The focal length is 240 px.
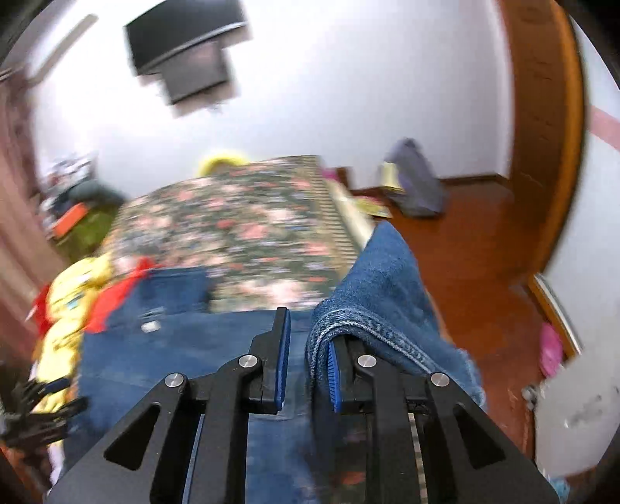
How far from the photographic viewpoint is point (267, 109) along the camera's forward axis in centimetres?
118.1

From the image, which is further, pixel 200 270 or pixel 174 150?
pixel 174 150

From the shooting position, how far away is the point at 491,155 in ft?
4.302

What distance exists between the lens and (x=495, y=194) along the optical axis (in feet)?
4.315

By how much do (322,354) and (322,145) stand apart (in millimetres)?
1443

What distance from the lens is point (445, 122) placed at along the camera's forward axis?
119.6cm

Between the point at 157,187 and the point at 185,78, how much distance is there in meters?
0.802

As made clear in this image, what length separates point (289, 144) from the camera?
4.362ft

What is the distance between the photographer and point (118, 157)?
123.2cm

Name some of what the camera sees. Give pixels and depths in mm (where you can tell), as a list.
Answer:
- screen (182, 42)
- grey bag (418, 190): 1224 mm

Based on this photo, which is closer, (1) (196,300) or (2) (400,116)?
(1) (196,300)

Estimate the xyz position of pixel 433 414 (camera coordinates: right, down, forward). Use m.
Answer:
(0.037, 0.045, 0.050)

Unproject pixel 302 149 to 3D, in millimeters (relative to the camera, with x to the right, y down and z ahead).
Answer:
(1, -646, 1357)

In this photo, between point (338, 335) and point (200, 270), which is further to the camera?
point (200, 270)

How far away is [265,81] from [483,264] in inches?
58.58

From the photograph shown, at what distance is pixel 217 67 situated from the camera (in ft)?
3.025

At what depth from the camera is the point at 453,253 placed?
1.014 meters

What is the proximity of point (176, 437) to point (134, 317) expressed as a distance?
404 mm
